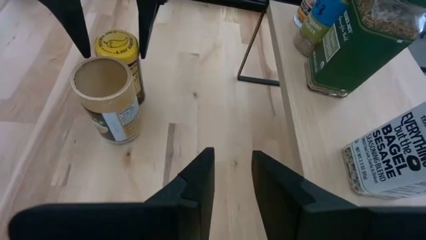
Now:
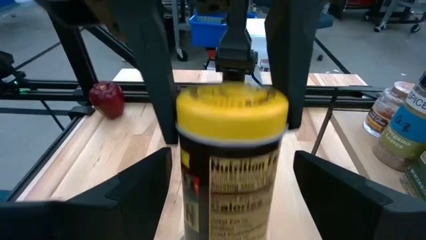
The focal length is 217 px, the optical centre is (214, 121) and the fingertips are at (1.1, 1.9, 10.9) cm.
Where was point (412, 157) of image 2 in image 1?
[319, 41]
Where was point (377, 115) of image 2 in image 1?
[305, 4]
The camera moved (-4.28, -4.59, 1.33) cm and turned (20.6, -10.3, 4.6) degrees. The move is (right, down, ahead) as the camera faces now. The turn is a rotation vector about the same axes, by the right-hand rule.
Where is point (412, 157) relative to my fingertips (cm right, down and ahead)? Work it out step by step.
Match in image 1: (319, 41)
Lens distortion: small
With the camera's turn undone = (319, 41) rotated by (-20.6, 10.3, -4.6) degrees = (358, 109)
Parallax in x = 358 - 412 = -54 px
Pixels from centre = 358 - 214 = 144 px
Depth = (focal length · move right - pixels from centre · move ahead) / parallax = (217 · (-4.28) - 144 · 1.33) / (-54) = (-928.76 - 191.52) / (-54) = -1120.28 / (-54) = 20.7 cm
Right of the camera ≈ 19.1 cm
Down from the camera ≈ 3.4 cm
Offset = (right, down, depth) - fingertips = (19.1, 3.4, 20.7) - (1.1, 1.9, 10.9) = (18.0, 1.5, 9.8) cm
Would the fingertips close on that exact spot? no
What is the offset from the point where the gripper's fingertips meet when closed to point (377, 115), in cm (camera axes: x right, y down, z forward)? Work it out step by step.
Match in image 1: (305, 4)
Lens distortion: small
With the camera's turn undone = (305, 4) rotated by (-20.6, 10.3, -4.6) degrees = (333, 78)
Parallax in x = 333 - 377 = -44 px
Pixels from centre = 333 - 214 = 119 px
Depth = (focal length · move right - pixels from centre · move ahead) / parallax = (217 · (-4.28) - 119 · 1.33) / (-44) = (-928.76 - 158.27) / (-44) = -1087.03 / (-44) = 24.7 cm
Right of the camera ≈ 18.8 cm
Down from the camera ≈ -0.7 cm
Offset = (right, down, depth) - fingertips = (18.8, -0.7, 24.7) - (1.1, 1.9, 10.9) = (17.7, -2.6, 13.8) cm
Would the fingertips close on that exact spot? no
